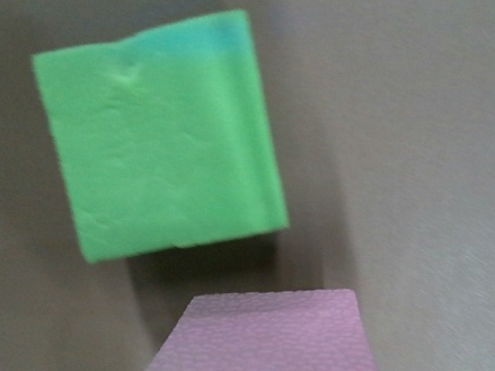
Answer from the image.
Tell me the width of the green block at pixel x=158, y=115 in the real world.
5.7cm
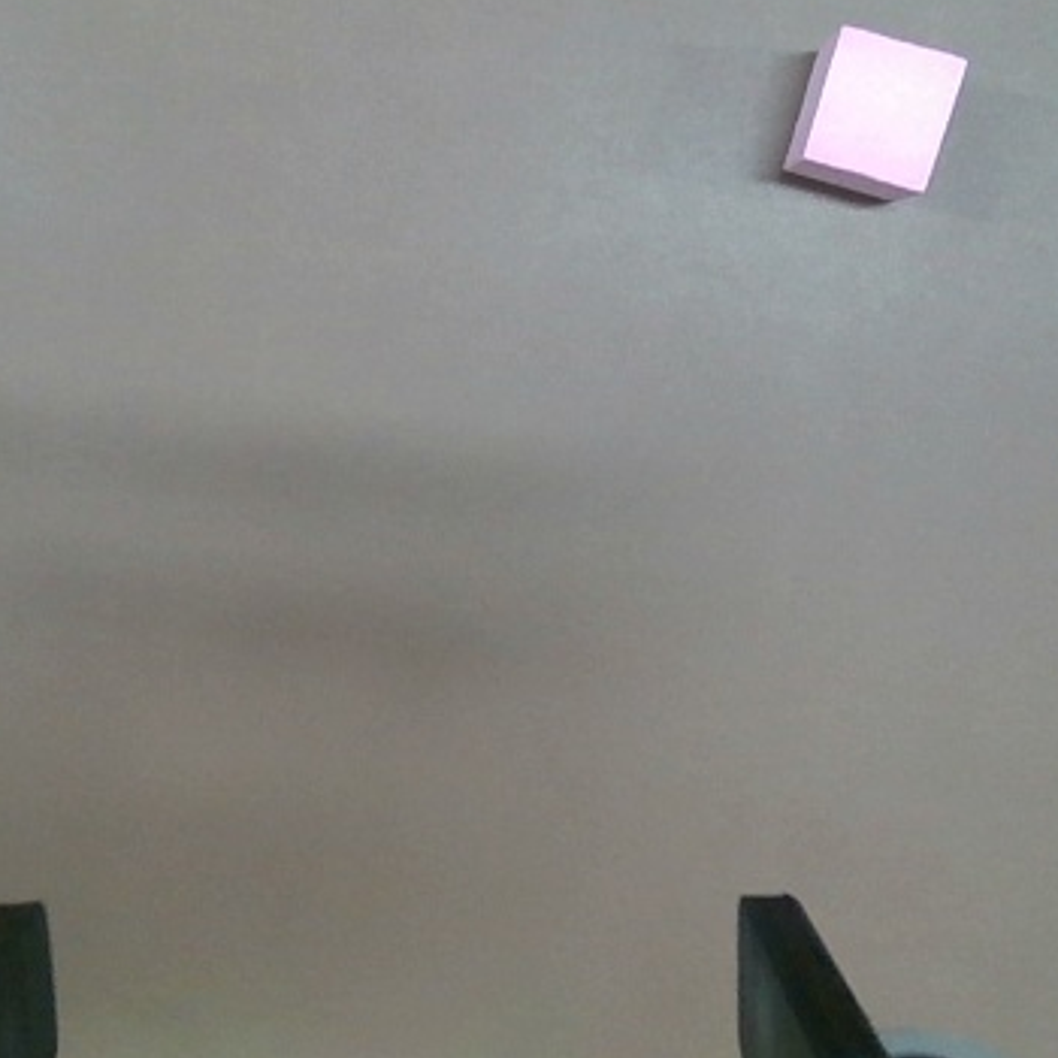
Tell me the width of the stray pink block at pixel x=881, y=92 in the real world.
6.4cm
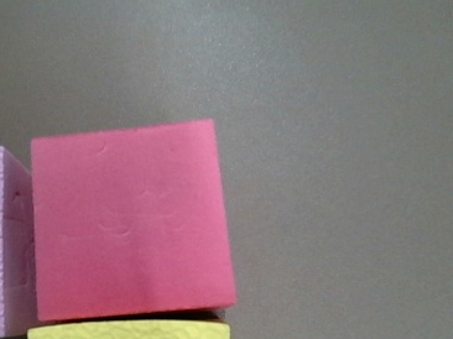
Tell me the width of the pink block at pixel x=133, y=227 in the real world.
5.7cm
